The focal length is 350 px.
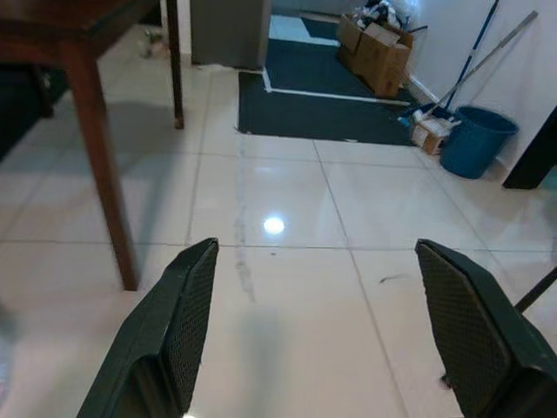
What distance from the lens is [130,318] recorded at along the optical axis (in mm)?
77

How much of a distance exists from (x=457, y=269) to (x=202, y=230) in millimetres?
1112

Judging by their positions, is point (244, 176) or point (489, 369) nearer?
point (489, 369)

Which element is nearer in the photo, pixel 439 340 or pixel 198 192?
pixel 439 340

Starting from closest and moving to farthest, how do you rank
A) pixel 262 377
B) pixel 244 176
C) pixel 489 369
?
pixel 489 369, pixel 262 377, pixel 244 176

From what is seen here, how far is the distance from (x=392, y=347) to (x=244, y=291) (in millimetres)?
426

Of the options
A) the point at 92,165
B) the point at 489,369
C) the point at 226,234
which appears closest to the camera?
the point at 489,369

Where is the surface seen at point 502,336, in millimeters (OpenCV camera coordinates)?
(45, 26, 70)

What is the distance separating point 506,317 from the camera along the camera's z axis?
0.243ft

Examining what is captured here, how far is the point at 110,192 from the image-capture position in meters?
0.737

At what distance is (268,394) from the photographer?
2.660 feet

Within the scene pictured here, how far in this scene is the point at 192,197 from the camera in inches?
50.09

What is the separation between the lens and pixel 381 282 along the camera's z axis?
3.520 ft

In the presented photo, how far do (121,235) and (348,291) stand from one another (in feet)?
2.103

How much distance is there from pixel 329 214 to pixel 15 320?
3.175 ft

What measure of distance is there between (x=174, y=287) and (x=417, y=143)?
1887 millimetres

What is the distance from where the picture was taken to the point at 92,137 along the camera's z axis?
25.71 inches

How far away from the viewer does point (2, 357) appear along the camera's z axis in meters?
0.773

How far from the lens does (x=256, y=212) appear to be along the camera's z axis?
1.254 metres

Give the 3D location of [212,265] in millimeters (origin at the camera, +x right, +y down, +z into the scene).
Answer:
(-20, 18, 106)

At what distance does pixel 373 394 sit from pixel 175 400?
89.6 cm

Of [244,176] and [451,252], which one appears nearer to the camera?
[451,252]

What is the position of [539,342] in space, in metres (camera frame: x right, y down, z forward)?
(0.052, 0.028, 0.069)
